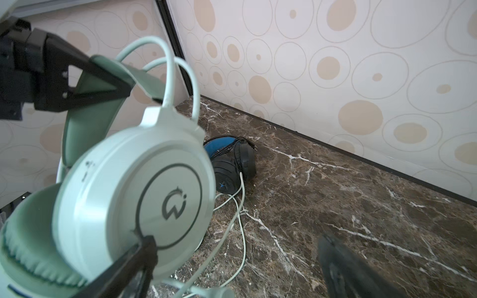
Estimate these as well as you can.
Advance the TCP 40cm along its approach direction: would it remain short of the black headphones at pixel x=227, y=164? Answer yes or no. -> no
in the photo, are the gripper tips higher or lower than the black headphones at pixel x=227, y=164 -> lower
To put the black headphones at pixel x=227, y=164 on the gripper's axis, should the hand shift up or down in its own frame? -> down
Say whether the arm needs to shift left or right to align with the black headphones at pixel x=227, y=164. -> left
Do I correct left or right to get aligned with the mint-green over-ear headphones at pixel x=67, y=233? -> left
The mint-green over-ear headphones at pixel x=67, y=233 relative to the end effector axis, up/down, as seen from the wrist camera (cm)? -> 1.8 up
